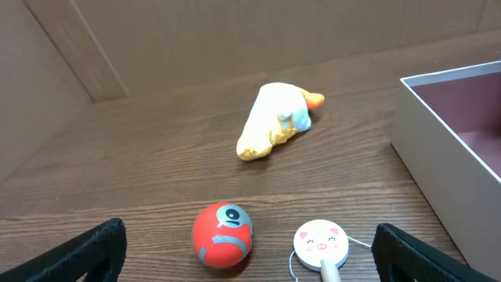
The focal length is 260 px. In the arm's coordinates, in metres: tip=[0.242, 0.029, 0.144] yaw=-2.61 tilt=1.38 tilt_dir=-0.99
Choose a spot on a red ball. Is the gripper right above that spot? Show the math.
Red ball: at (223, 227)
Where the gripper would land: below the image
Offset right in the image ~ -0.046 m
Offset up in the image ~ 0.075 m
Image right, in the arm's axes = (cos(yaw), sin(yaw)) = (cos(-2.61), sin(-2.61)) = (-0.862, -0.507)
Image up, in the arm's axes = (-sin(yaw), cos(yaw)) = (0.507, -0.862)
Move = offset right * image right + offset up * image up = -0.046 * (-0.862, -0.507) + 0.075 * (0.507, -0.862) = (0.078, -0.041) m
New position = tip + move = (0.242, 0.029) + (0.078, -0.041) = (0.320, -0.012) m
Length of the move = sqrt(0.078**2 + (-0.041)**2) = 0.088 m
Lined up (within 0.02 m)? 0.088 >= 0.02, so no
